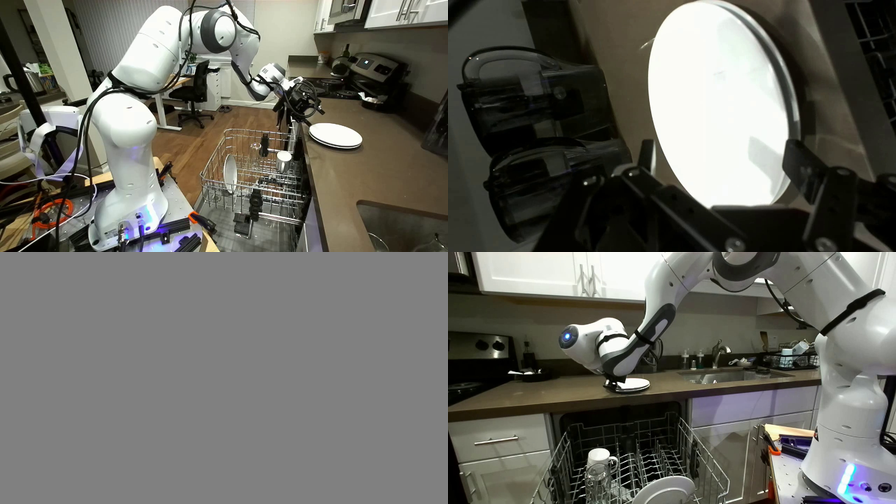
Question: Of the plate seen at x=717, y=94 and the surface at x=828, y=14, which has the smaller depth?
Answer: The surface at x=828, y=14

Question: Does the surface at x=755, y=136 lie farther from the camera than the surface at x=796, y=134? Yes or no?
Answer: Yes

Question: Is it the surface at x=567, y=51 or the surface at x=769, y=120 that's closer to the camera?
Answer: The surface at x=769, y=120

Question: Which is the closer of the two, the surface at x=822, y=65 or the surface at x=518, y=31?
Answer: The surface at x=822, y=65

